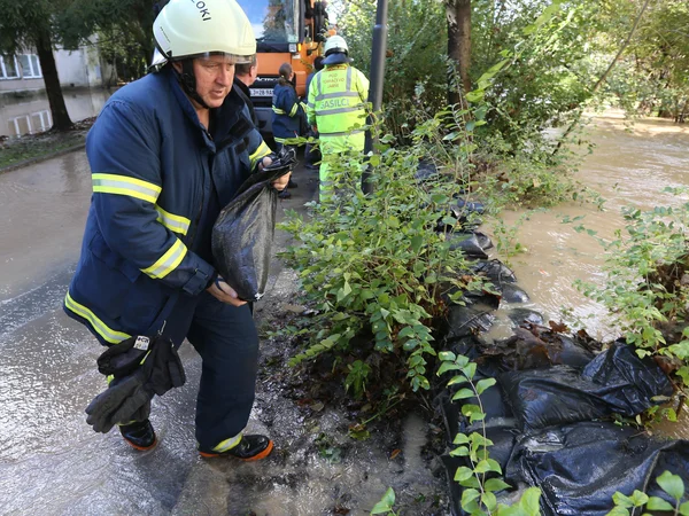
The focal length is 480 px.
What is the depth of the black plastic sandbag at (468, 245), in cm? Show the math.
Opposite edges: (447, 241), (490, 242)
Physical size ~ 30.5 cm
Apparent size = sqrt((490 - 447)**2 + (242 - 241)**2) = 43 px
Depth = focal length * physical size / apparent size = 480 * 30.5 / 43 = 340.5 cm
